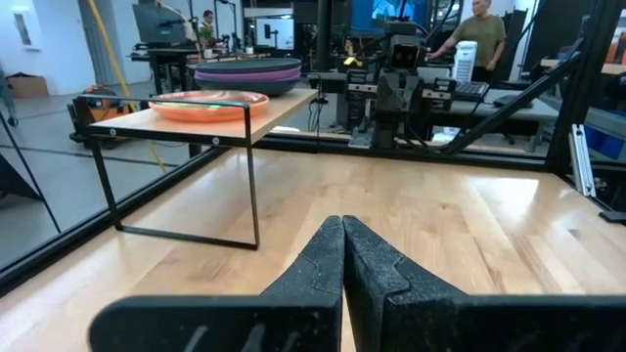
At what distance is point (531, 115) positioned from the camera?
35.75 inches

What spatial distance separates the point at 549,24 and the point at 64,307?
193.36 inches

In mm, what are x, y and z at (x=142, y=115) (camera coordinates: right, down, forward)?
(-219, -80, 398)

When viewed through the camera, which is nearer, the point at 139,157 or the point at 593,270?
the point at 593,270

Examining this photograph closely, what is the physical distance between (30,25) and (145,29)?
2.138m

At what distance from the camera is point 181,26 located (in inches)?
144.05

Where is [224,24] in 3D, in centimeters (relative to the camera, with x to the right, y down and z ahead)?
(-117.4, -198.9, 406.7)

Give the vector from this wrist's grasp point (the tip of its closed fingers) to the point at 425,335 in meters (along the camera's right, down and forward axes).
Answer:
(0.006, 0.003, -0.064)

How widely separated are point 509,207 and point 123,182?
8.839 ft

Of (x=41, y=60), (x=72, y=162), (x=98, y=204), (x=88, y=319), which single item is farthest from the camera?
(x=41, y=60)

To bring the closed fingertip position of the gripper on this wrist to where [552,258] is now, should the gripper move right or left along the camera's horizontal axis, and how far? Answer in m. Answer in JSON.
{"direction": "right", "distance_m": 0.283}

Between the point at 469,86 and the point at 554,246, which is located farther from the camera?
the point at 469,86

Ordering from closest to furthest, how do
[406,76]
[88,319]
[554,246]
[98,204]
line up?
1. [88,319]
2. [554,246]
3. [406,76]
4. [98,204]

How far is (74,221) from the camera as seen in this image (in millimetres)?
1949

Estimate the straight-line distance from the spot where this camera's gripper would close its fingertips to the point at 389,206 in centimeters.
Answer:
41.2

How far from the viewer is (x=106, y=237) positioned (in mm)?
409

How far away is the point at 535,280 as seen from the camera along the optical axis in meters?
0.350

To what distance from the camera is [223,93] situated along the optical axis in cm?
49.1

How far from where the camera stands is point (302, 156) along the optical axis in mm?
727

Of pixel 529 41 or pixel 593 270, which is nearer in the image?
pixel 593 270

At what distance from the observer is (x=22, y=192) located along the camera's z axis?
221.3cm

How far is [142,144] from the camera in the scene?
131.78 inches

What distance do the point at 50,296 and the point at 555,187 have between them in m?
0.778

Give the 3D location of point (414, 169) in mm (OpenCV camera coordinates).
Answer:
(208, -20, 667)

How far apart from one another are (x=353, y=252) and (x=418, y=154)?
0.672 meters

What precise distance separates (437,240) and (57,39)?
587.7 cm

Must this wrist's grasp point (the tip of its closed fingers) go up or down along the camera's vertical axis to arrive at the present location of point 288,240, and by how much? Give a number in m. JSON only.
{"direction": "down", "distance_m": 0.061}
